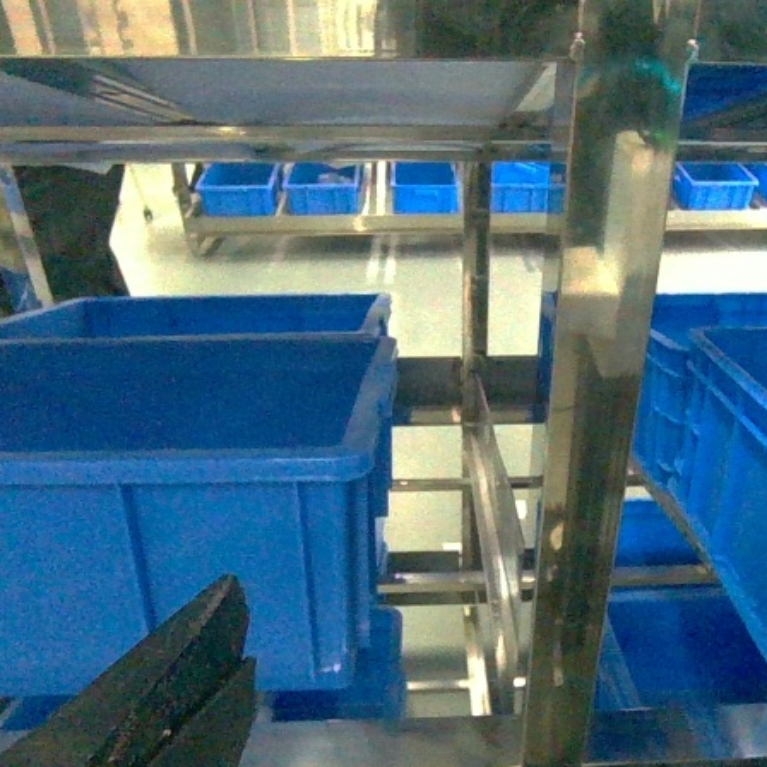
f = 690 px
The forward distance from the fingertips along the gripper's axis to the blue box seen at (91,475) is 230 mm.
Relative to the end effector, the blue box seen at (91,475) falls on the left.
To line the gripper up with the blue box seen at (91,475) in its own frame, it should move 212 mm to the left and 137 mm down.
